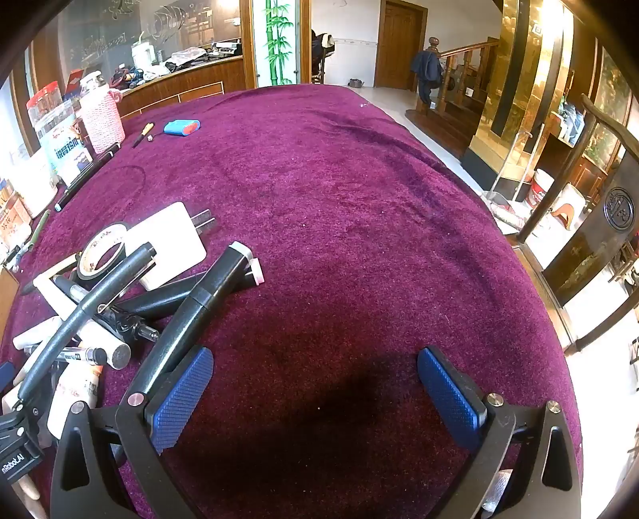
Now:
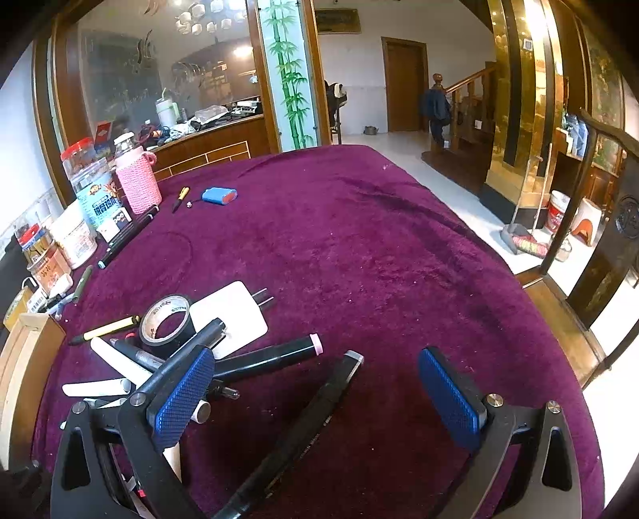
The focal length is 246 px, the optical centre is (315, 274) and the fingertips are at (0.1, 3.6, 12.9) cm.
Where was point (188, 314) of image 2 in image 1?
[123, 242]
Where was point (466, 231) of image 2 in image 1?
[445, 171]
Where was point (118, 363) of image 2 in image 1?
[55, 301]
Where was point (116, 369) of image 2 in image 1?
[53, 308]
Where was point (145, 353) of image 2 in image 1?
[78, 288]
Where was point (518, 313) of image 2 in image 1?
[502, 262]
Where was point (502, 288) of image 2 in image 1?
[485, 233]
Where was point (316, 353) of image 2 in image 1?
[256, 283]
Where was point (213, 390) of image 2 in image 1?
[132, 330]
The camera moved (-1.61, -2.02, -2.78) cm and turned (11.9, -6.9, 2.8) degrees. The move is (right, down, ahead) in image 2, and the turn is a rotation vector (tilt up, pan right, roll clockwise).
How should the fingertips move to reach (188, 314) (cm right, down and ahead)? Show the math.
Same point in image 1: (123, 242)
Lens distortion: too large to triangulate
Depth ≈ 18.1 cm
Right of the camera ≈ -10.4 cm
Down from the camera ≈ 3.3 cm
From the fingertips = (right, down, depth) - fingertips = (-10.4, 3.3, 18.1) - (0.1, 3.6, 12.9) = (-10.5, -0.3, 5.2) cm
Would the fingertips close on that exact spot? no
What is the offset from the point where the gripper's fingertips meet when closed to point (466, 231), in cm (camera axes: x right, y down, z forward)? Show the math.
Same point in image 1: (445, 171)
Lens distortion: too large to triangulate
Depth ≈ 23.4 cm
Right of the camera ≈ 16.8 cm
Down from the camera ≈ -4.8 cm
From the fingertips = (right, down, depth) - fingertips = (16.8, -4.8, 23.4) - (0.1, 3.6, 12.9) = (16.7, -8.4, 10.5) cm
Would the fingertips close on that exact spot? no
